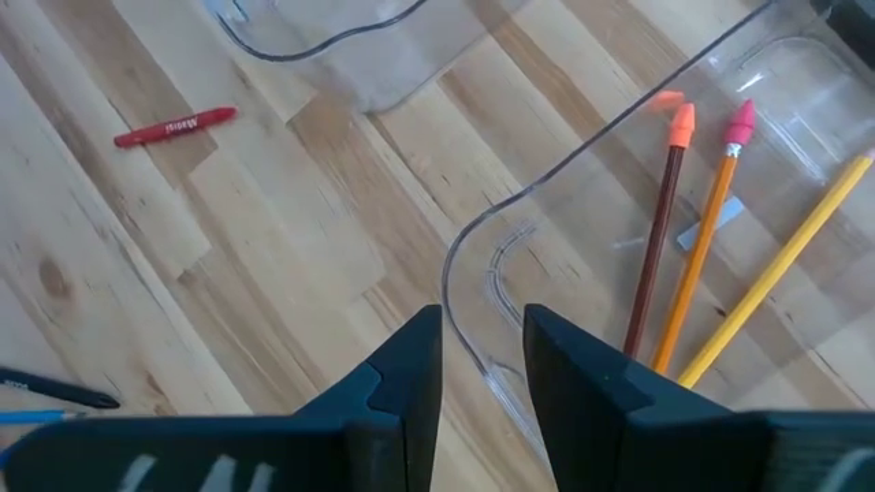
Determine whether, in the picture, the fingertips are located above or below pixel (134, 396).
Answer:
Above.
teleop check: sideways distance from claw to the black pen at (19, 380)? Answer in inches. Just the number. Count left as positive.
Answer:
12.1
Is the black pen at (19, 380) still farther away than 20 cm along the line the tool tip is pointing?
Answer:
No.
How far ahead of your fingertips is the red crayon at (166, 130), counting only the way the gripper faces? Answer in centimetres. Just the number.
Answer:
21.0
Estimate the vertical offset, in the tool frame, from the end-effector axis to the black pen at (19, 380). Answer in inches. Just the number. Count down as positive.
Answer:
5.4
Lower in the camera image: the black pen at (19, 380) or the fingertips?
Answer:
The black pen at (19, 380).
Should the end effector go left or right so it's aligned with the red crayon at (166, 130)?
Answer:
left
